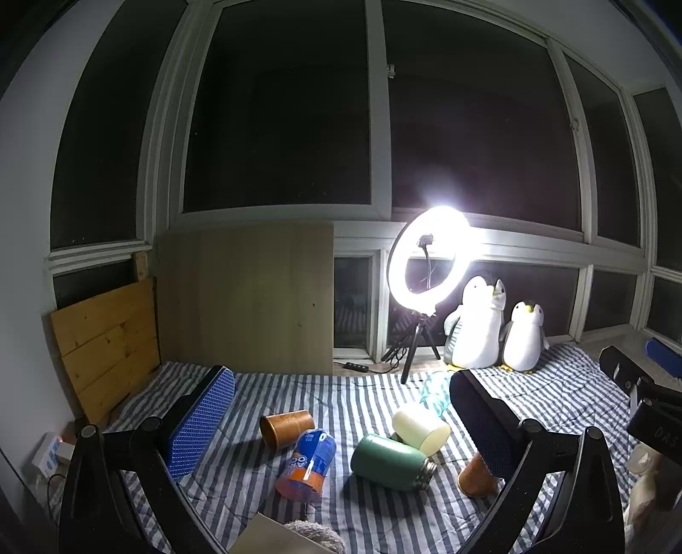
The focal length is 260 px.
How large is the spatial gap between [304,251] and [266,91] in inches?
21.79

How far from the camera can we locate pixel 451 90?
63.8 cm

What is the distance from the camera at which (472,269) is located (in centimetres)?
74.8

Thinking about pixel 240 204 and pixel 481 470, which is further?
pixel 240 204

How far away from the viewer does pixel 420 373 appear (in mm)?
677

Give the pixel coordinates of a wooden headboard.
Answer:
[106,341]

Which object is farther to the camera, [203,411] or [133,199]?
[133,199]

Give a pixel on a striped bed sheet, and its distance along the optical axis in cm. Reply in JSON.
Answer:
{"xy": [366, 409], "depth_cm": 54.3}

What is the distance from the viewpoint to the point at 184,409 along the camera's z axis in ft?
0.244

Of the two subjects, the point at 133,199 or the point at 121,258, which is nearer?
the point at 121,258

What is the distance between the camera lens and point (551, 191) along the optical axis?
70.5cm

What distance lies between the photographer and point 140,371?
57.5 cm

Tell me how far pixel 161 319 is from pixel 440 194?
0.952 metres

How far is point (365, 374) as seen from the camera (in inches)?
28.38

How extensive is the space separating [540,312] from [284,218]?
802 mm

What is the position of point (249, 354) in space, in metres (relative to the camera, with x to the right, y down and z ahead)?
(-0.251, 0.180, 0.680)

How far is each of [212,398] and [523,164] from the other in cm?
104.7

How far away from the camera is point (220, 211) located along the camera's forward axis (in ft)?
2.302

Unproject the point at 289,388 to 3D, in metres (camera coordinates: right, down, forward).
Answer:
(-0.129, 0.247, 0.617)
